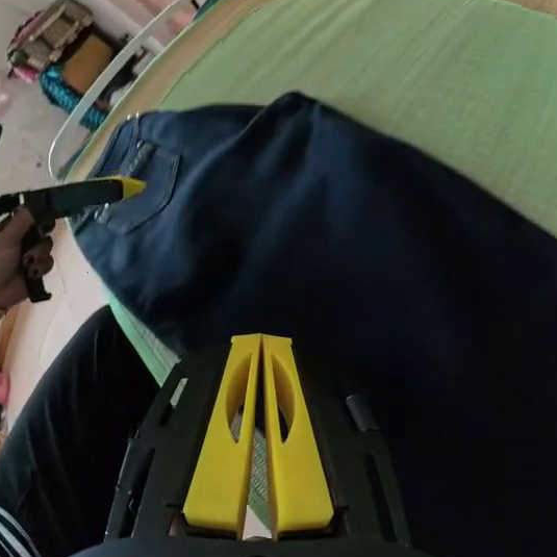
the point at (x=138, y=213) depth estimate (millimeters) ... 402
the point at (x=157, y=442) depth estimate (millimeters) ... 64
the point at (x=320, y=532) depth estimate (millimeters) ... 50
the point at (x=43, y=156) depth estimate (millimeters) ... 2430
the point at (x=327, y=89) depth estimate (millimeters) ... 374
